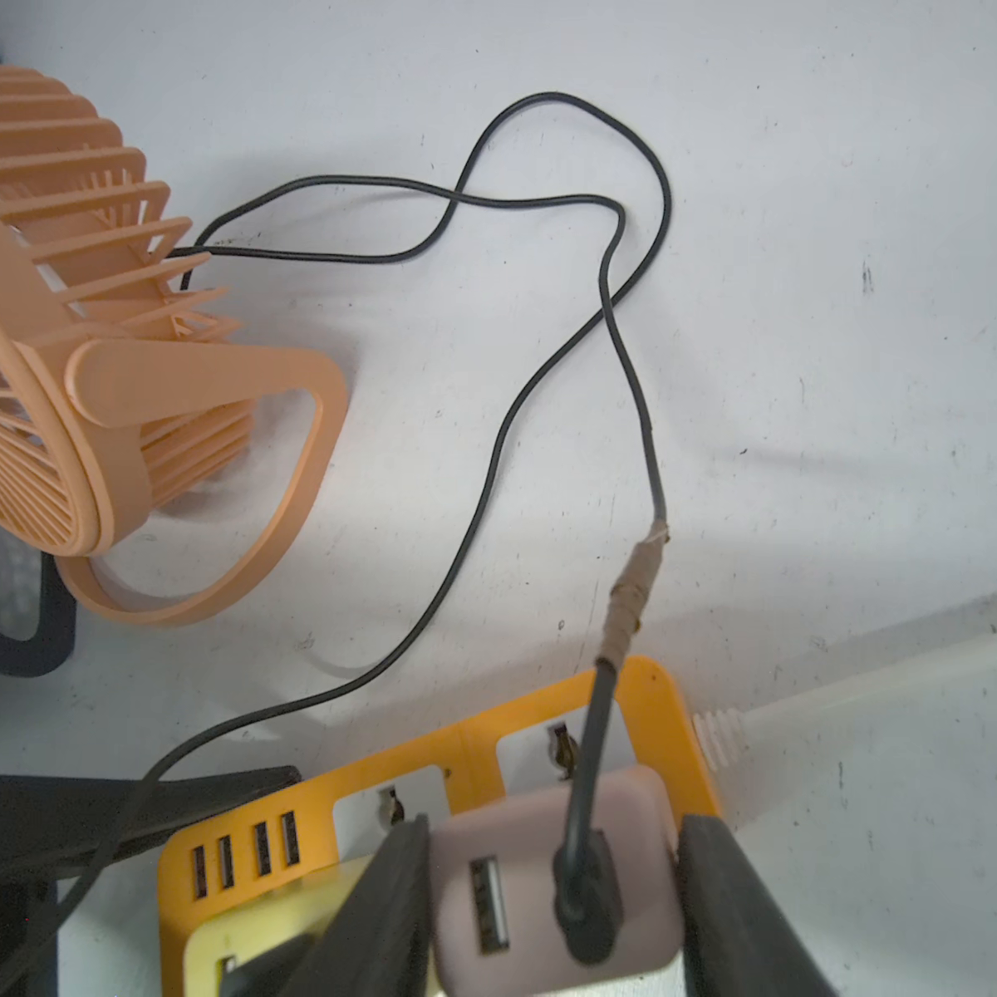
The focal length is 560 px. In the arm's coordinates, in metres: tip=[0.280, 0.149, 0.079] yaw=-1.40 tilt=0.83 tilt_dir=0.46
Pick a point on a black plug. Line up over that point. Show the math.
Black plug: at (586, 899)
Where the gripper would land: (540, 839)
Offset right in the image ≈ 0.011 m
Offset up in the image ≈ -0.004 m
Image right, in the arm's axes = (cos(yaw), sin(yaw)) = (cos(-1.40), sin(-1.40)) = (0.170, -0.985)
Image up, in the arm's axes = (-sin(yaw), cos(yaw)) = (0.985, 0.170)
Move = offset right × image right + offset up × image up = 0.011 × (0.170, -0.985) + (-0.004) × (0.985, 0.170) = (-0.002, -0.012) m
Goal = tip + move = (0.280, 0.149) + (-0.002, -0.012) = (0.278, 0.137) m
Distance to move = √((-0.002)² + (-0.012)²) = 0.012 m
Lined up before moving (within 0.02 m)? 0.012 < 0.02, so yes
